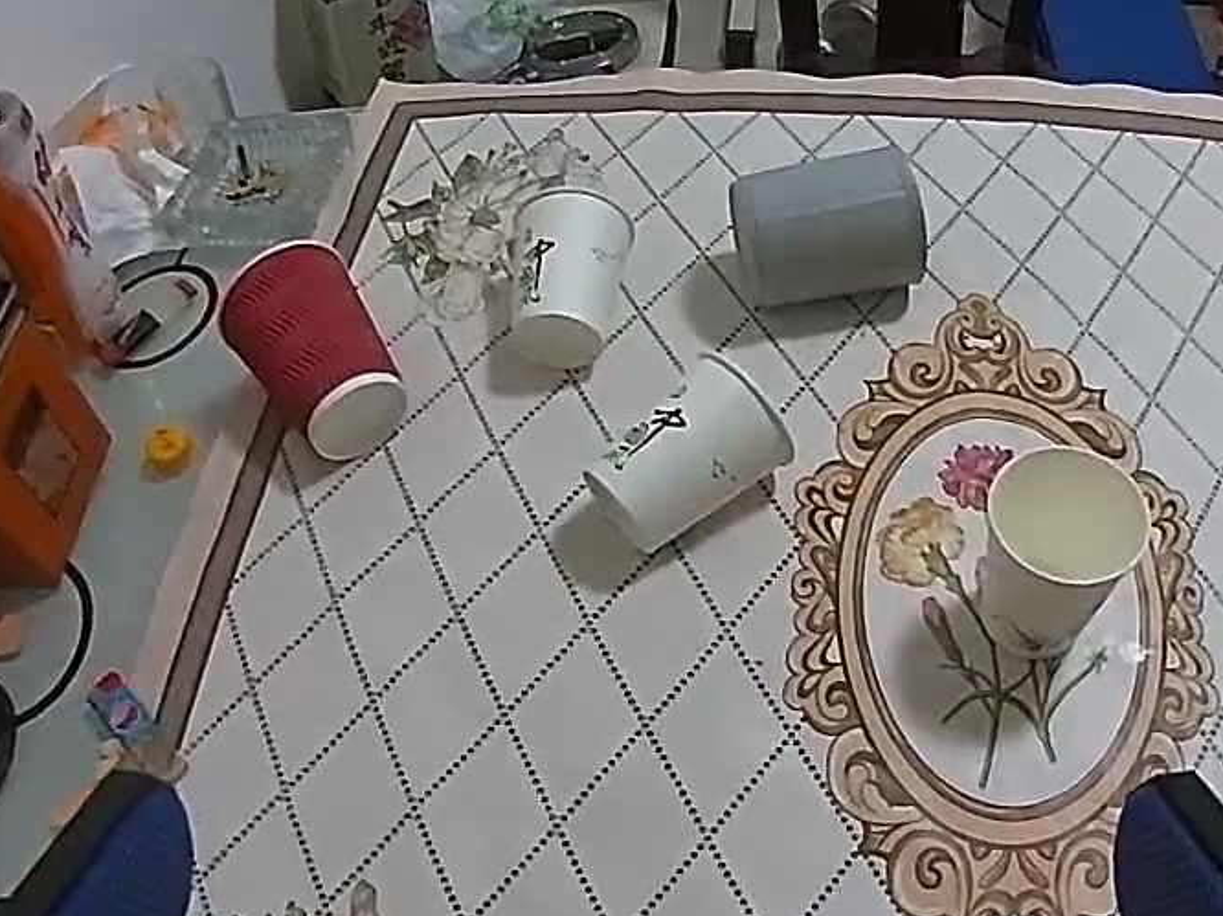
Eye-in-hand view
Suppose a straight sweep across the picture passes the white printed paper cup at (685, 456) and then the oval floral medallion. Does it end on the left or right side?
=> right
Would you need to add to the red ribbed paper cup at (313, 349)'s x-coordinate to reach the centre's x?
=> yes
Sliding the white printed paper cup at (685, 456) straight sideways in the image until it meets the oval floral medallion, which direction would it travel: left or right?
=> right
